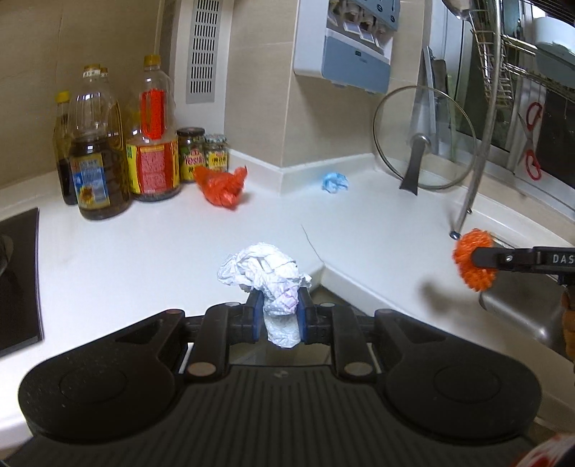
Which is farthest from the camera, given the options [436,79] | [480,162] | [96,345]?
[436,79]

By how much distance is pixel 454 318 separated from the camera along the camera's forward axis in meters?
0.297

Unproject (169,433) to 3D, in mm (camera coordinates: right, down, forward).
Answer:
(-22, 40, 37)

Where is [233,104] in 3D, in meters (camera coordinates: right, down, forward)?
(-0.118, -0.308, 0.619)

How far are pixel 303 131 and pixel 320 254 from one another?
29.9 centimetres

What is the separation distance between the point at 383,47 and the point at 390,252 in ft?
1.755

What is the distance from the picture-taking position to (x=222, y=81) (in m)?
0.606

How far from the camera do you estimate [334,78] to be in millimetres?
448

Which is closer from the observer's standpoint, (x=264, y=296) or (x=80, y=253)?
(x=264, y=296)

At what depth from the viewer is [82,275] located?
299mm

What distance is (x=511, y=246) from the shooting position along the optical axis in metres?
0.531

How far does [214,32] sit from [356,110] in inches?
17.14

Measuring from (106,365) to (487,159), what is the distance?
1.000 meters

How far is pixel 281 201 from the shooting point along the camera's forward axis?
561mm

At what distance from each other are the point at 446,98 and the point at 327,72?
1.620 ft

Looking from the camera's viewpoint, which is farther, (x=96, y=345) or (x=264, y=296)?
(x=264, y=296)

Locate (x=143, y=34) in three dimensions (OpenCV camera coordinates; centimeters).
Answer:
(-35.9, -50.3, 49.6)

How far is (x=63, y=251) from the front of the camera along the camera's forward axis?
33.3cm

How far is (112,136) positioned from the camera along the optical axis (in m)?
0.396

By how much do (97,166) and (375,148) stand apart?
0.797 meters

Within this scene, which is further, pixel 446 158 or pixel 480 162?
pixel 446 158

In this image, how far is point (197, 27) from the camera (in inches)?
19.03

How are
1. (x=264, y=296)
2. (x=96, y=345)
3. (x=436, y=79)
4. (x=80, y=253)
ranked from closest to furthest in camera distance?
(x=96, y=345), (x=264, y=296), (x=80, y=253), (x=436, y=79)
